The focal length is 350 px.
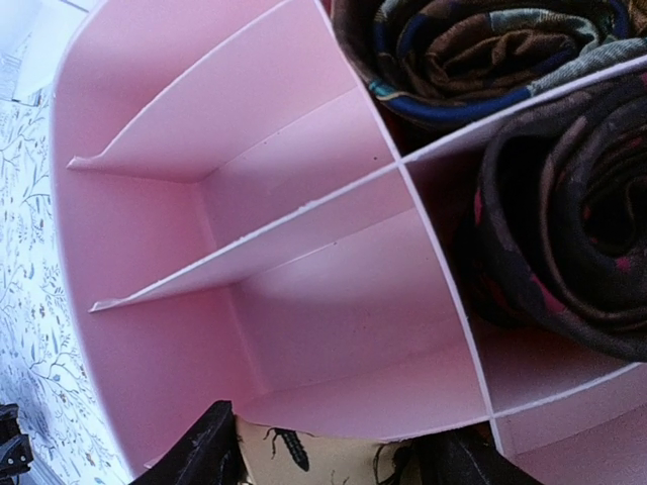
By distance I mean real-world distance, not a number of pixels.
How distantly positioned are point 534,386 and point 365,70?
83 mm

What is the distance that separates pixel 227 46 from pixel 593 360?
131 mm

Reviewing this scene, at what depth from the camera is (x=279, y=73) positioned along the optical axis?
0.374 ft

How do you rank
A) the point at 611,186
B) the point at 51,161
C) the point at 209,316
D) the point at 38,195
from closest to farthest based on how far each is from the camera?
the point at 611,186, the point at 51,161, the point at 209,316, the point at 38,195

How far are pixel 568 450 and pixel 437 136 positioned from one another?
0.13 m

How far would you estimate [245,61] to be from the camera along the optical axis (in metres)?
0.10

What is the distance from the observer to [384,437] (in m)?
0.07

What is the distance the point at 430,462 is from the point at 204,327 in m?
0.11

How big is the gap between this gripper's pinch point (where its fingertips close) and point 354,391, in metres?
0.03

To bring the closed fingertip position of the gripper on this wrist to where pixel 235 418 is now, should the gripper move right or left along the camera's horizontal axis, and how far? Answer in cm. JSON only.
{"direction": "left", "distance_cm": 2.7}

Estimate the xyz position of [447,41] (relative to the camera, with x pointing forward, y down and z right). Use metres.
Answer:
(0.088, -0.060, 0.037)

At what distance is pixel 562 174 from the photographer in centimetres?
5.6

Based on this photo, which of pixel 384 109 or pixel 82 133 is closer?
pixel 384 109

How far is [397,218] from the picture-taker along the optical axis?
0.443ft

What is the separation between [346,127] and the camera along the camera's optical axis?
14.4cm

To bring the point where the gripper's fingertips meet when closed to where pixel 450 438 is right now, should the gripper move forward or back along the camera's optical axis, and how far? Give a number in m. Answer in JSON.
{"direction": "back", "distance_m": 0.021}

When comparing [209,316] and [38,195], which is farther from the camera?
[38,195]

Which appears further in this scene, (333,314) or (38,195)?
(38,195)

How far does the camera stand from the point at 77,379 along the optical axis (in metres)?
0.25

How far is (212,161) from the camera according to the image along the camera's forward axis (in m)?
0.16

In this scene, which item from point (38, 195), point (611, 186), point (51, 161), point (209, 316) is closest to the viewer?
point (611, 186)

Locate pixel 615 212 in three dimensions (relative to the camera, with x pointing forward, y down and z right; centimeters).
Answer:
(6.8, -0.7, 7.6)

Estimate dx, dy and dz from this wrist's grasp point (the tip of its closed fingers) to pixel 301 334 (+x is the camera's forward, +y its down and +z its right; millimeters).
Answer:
(59, -9, -12)

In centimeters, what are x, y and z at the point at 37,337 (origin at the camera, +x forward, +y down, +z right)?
(29.3, 11.4, -33.4)

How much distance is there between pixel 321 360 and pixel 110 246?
10.3cm

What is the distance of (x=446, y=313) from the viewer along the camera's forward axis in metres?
0.13

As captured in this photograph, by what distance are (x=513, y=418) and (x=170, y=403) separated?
0.14 m
